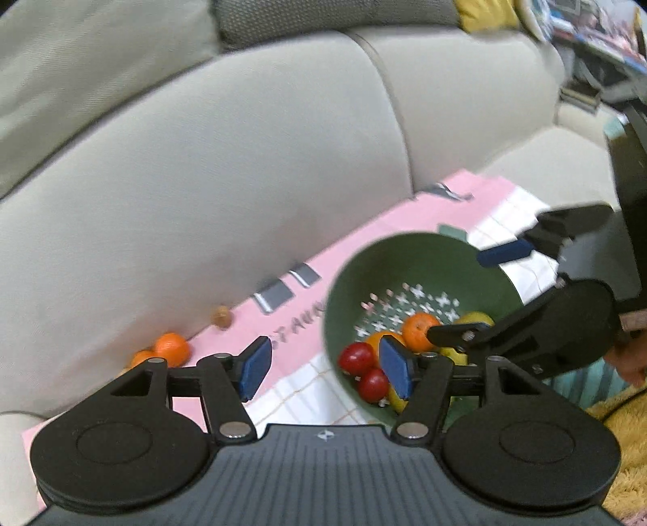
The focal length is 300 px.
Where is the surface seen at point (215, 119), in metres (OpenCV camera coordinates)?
(-0.113, -0.159, 0.265)

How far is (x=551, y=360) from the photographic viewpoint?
114 millimetres

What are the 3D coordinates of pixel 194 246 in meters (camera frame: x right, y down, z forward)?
(-0.141, -0.031, 0.301)

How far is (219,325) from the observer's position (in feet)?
1.09

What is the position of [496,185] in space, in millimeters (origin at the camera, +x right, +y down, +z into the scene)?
(251, -132, 379)

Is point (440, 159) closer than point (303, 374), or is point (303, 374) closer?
point (303, 374)

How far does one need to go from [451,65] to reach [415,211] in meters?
0.25

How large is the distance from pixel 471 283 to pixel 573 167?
0.44 m

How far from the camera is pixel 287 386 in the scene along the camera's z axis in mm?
274

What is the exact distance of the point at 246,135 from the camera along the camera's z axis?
0.934ft

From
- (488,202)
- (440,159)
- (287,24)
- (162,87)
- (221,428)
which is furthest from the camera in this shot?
(440,159)

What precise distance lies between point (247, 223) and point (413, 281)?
0.19 meters

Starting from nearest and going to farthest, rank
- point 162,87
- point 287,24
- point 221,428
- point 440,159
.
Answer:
point 221,428 < point 162,87 < point 287,24 < point 440,159

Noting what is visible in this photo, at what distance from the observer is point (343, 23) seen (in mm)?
304

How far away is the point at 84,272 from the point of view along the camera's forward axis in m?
0.25

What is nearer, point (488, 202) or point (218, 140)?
point (218, 140)

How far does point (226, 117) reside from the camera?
0.27m

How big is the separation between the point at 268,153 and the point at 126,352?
0.29 meters

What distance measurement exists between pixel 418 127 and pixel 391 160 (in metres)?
0.07

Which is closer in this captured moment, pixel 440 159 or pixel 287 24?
pixel 287 24

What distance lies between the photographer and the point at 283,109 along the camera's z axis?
29.1 cm

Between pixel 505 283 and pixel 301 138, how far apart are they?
259 millimetres

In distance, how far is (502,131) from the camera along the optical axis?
46.2cm
